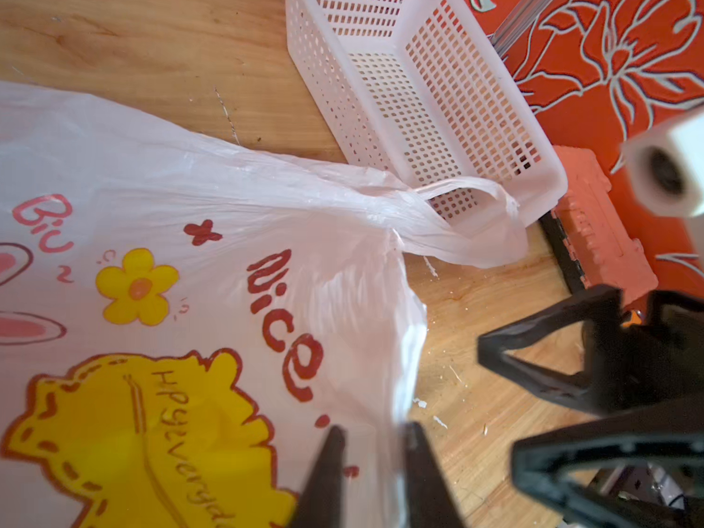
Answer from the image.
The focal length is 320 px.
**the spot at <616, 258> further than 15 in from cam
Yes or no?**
Yes

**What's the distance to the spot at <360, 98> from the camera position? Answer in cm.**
Close to 28.2 cm.

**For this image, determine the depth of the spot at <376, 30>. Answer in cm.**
44.7 cm.

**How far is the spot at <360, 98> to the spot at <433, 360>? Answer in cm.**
It's about 25.5 cm.

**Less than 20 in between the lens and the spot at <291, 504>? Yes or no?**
Yes

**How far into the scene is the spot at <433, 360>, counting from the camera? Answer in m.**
It's about 0.337 m away.

